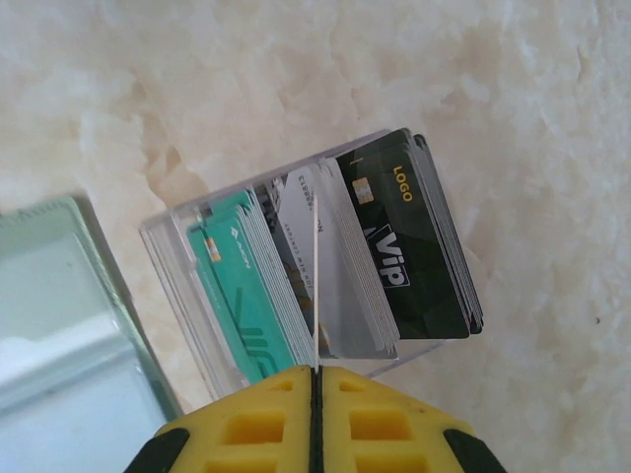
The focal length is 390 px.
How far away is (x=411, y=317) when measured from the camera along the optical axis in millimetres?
180

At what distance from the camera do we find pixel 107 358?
0.18 metres

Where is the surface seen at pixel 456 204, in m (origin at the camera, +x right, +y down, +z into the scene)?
(0.094, -0.024, 0.257)

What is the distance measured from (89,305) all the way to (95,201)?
51 millimetres

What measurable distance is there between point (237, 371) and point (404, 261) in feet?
0.35

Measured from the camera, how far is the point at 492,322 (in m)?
0.27

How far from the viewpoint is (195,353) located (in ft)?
0.67

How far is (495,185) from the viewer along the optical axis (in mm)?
267

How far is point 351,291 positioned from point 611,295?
0.851 ft

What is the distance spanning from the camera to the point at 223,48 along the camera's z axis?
0.686ft

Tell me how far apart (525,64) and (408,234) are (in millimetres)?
199

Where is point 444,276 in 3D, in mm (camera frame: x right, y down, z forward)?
(54, 15, 164)

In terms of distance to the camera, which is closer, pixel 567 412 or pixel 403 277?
pixel 403 277

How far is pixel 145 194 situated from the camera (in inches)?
7.74

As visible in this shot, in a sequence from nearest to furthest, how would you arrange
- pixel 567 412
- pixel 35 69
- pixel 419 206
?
pixel 419 206, pixel 35 69, pixel 567 412

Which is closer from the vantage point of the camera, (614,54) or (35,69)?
(35,69)

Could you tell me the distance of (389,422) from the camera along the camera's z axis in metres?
0.07

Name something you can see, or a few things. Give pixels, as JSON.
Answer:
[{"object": "credit card", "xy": [315, 286]}]
